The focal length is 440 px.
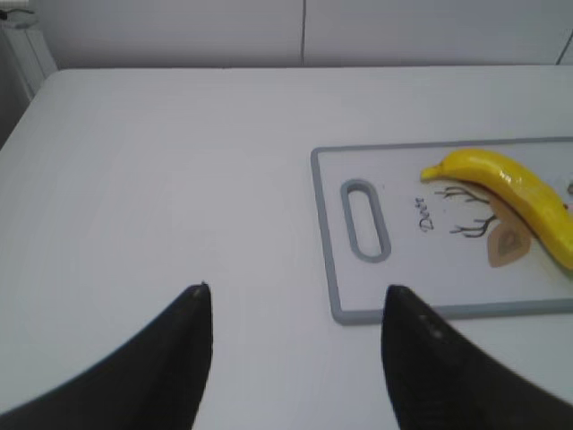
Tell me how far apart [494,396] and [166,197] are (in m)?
0.46

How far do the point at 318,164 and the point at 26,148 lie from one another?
0.36m

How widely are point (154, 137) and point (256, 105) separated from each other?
0.14 metres

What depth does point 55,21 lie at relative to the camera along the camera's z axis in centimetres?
64.5

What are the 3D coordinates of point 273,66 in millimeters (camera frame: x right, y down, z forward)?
(-24, -213, 691)

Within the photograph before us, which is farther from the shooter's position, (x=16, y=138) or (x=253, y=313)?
(x=16, y=138)

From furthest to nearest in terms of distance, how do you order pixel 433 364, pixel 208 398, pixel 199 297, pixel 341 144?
pixel 341 144
pixel 208 398
pixel 199 297
pixel 433 364

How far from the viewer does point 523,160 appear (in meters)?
0.52

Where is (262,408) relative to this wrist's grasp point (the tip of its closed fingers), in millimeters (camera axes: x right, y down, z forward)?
(-23, 128, 225)

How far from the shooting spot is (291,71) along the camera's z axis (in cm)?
66.5

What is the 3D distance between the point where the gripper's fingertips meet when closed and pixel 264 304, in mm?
292

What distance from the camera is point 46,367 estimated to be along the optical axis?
36.7 centimetres

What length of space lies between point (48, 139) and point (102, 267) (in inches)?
9.10

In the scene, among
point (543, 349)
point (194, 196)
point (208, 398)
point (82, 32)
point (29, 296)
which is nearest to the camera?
point (208, 398)

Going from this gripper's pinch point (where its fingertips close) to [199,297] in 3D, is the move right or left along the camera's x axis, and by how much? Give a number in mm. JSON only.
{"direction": "left", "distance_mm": 24}

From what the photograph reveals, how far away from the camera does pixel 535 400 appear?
0.07m

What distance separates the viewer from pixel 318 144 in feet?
1.81

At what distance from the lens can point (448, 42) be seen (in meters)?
0.66

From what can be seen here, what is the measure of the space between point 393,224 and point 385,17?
339 millimetres

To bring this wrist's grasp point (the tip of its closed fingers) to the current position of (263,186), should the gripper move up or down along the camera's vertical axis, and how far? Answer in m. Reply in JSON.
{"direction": "up", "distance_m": 0.051}

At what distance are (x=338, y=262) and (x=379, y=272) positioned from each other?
39 mm

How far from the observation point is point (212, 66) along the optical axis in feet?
2.27

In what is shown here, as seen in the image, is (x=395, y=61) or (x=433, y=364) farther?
(x=395, y=61)

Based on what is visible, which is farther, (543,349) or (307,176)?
(307,176)

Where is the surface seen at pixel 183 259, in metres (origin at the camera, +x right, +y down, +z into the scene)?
(-0.105, 0.057, 0.438)

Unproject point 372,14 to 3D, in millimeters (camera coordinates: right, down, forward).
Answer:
(118, -268, 631)

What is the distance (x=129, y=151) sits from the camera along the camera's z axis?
0.55 meters
